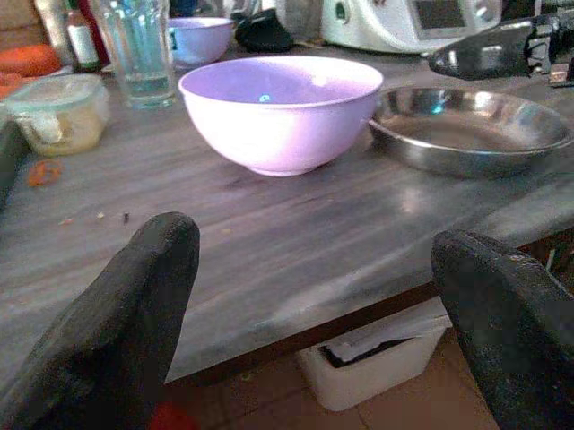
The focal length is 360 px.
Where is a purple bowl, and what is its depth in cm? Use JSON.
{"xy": [280, 107], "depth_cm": 19.6}
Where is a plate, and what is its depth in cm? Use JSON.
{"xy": [466, 130], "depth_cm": 30.9}
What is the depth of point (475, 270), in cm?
8.0
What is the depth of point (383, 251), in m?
0.191
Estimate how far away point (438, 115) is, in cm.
33.0
